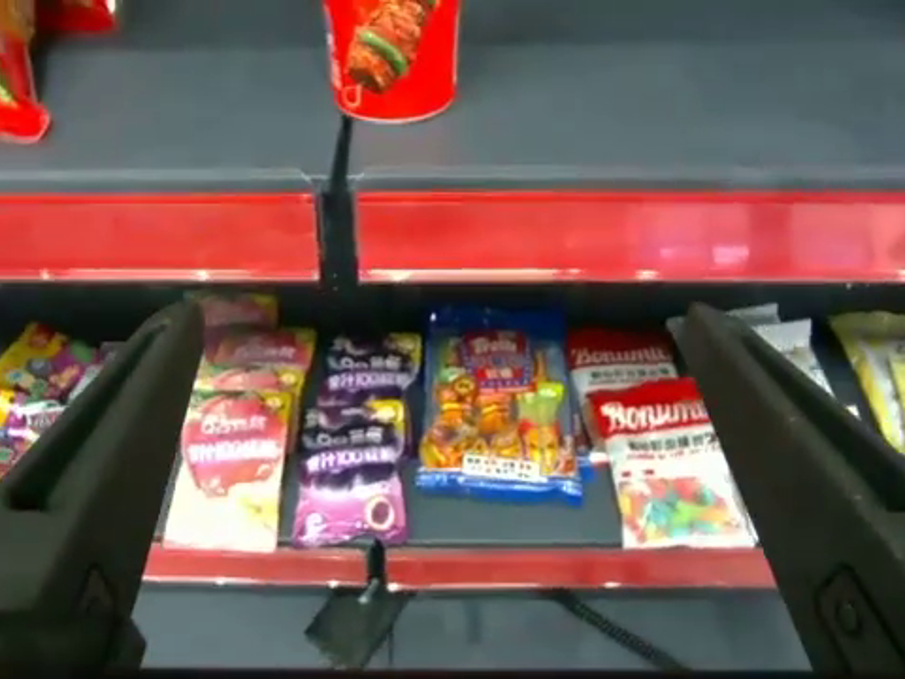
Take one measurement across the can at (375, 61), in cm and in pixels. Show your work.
Real size ≈ 6.1 cm
Opposite edges: (330, 61), (457, 61)
Apparent size = 457 - 330 = 127 px
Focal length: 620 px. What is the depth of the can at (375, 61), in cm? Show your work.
Depth = focal length × real size / apparent size = 620 × 6.1 / 127 = 29.8 cm
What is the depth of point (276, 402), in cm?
64.9
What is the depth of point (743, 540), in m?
0.59
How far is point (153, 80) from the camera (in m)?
0.35
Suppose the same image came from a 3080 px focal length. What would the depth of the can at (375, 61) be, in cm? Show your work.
Depth = focal length × real size / apparent size = 3080 × 6.1 / 127 = 147.9 cm
